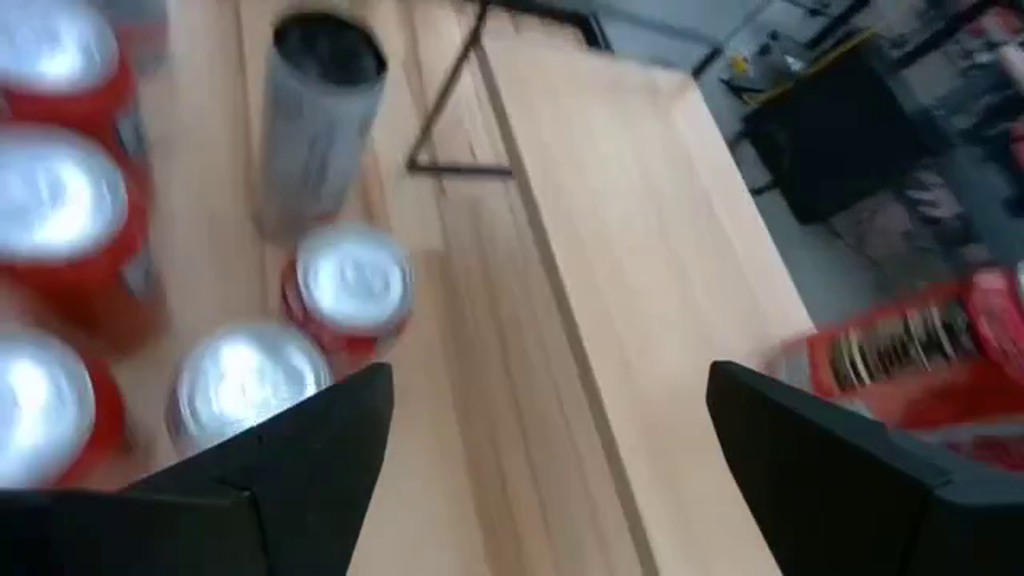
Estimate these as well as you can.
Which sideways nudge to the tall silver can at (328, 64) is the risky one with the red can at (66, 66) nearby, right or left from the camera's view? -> left
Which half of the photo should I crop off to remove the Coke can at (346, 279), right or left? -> left
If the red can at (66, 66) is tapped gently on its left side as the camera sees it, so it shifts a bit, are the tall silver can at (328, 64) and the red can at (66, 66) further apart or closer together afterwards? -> closer together
